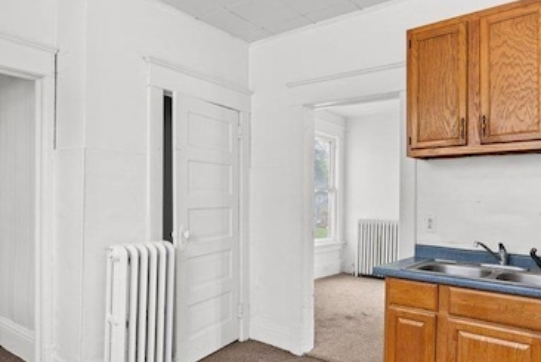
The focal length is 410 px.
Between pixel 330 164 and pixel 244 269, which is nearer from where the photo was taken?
pixel 244 269

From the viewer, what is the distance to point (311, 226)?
3602 millimetres

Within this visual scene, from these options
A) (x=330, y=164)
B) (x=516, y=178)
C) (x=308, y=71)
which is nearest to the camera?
(x=516, y=178)

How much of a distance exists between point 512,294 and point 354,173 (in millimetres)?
5046

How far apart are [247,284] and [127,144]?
1706 millimetres

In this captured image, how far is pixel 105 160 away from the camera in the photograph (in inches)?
112

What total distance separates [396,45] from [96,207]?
2.40m

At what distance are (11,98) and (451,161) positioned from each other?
11.7ft

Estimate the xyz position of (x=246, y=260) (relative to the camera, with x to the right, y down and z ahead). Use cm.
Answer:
(-21, 75, 387)

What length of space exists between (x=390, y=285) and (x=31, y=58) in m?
2.76

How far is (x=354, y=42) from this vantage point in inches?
129

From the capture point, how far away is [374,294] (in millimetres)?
5425

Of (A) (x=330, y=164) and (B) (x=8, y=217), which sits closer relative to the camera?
(B) (x=8, y=217)

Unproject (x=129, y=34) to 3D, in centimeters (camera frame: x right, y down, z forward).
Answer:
(-99, -104, 304)

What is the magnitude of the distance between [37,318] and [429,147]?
9.58 ft

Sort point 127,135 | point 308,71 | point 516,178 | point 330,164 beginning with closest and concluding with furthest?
point 516,178
point 127,135
point 308,71
point 330,164

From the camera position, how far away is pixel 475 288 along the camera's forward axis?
1.99 meters

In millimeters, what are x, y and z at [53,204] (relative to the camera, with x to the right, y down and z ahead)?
(-1492, 167, 2997)

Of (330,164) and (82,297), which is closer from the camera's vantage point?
(82,297)

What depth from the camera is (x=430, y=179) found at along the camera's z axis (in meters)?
2.81

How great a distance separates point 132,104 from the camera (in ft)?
9.95

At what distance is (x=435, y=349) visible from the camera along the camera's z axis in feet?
6.89

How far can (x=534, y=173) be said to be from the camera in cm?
240
